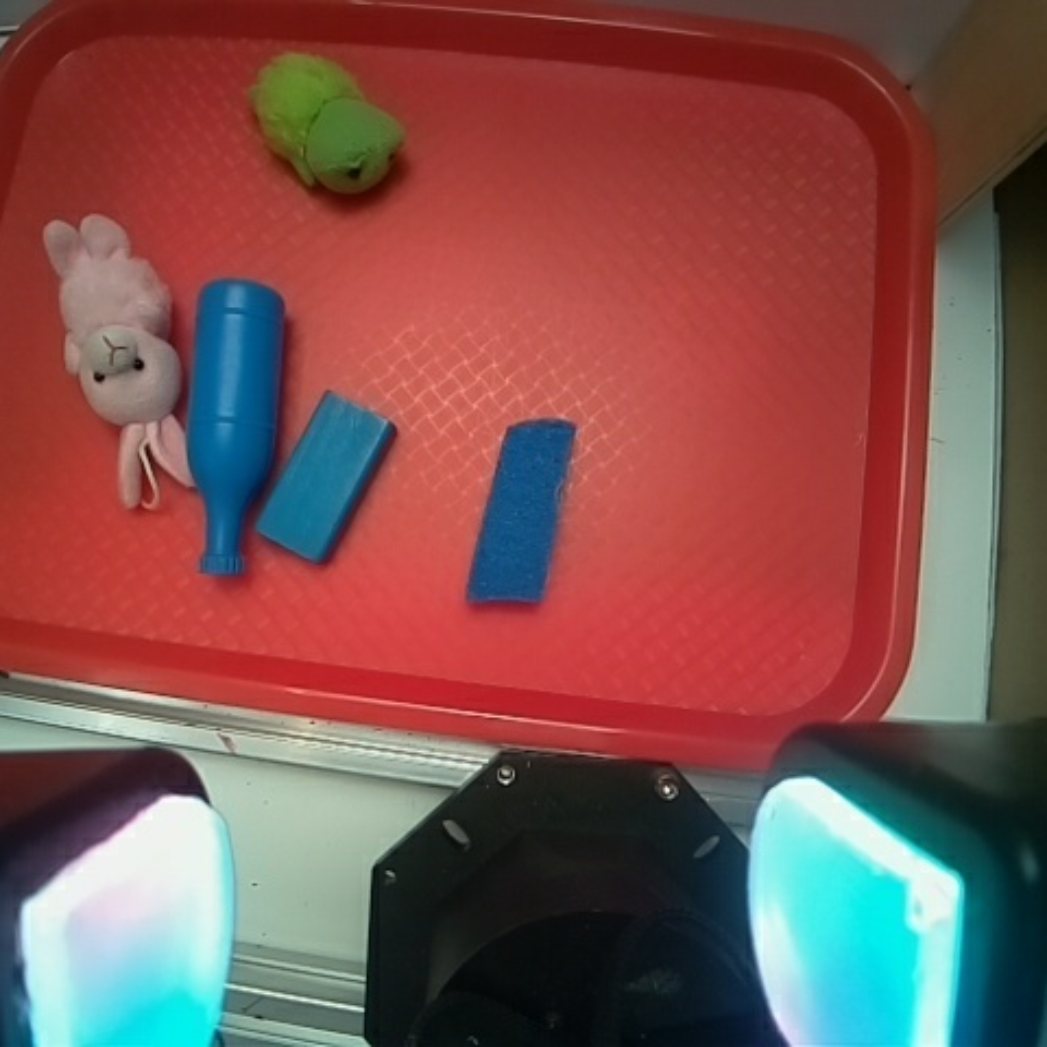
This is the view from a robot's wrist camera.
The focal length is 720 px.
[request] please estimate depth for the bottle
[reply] 27.2 cm
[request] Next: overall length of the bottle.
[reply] 11.4 cm
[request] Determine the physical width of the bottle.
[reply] 3.3 cm
